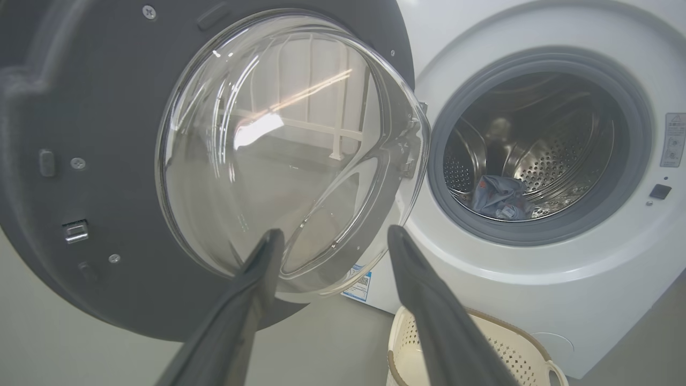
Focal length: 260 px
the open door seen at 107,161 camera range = 168 mm.
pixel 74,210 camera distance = 164 mm.
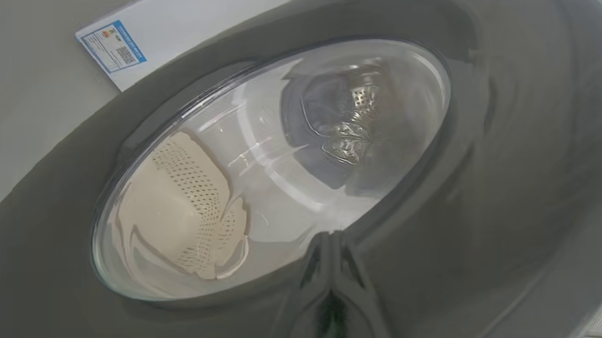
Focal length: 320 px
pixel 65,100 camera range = 550 mm.
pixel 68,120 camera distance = 549 mm.
